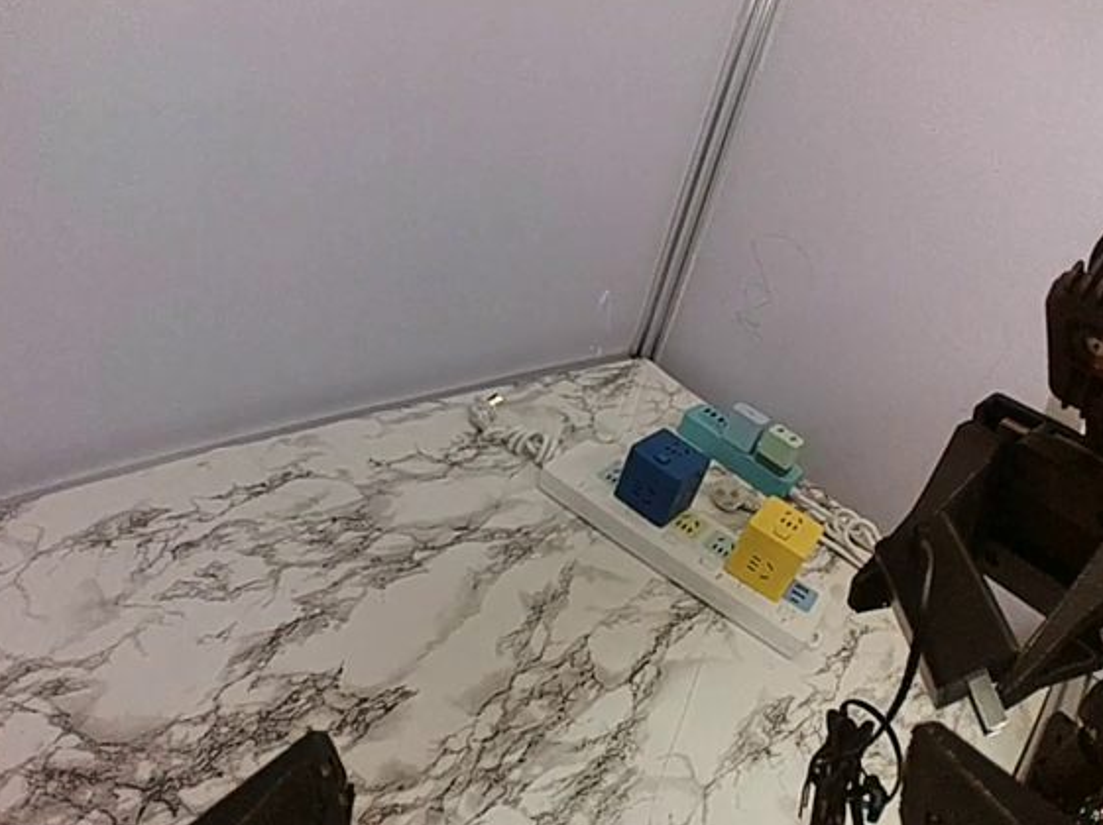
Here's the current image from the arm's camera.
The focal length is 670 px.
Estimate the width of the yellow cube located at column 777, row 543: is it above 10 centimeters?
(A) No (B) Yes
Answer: (A) No
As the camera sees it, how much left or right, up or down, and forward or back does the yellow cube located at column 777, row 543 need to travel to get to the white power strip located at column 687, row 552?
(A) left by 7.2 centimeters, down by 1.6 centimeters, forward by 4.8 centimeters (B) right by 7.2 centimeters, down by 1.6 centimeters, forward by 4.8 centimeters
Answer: (A) left by 7.2 centimeters, down by 1.6 centimeters, forward by 4.8 centimeters
